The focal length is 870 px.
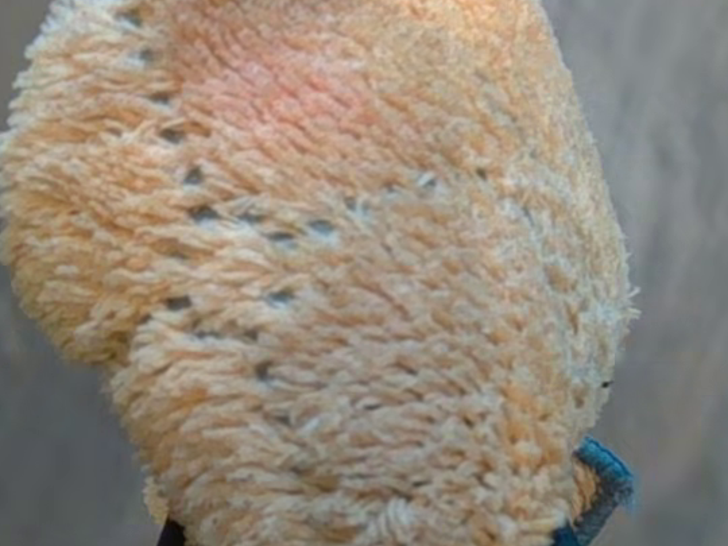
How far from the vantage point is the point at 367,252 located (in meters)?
0.07

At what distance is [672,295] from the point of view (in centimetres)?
23.3

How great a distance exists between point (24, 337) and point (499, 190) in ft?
0.55

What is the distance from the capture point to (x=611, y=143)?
21.7cm

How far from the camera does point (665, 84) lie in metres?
0.21

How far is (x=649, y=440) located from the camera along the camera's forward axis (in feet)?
0.81

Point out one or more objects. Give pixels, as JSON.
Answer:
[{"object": "cloth", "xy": [324, 291]}]

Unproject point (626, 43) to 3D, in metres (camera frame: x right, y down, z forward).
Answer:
(0.059, -0.052, 0.210)

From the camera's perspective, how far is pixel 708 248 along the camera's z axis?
230mm

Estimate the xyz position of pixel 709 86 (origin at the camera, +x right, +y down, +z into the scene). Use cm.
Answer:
(8.0, -4.4, 21.7)

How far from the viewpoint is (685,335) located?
0.24m

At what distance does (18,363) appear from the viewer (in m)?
0.21
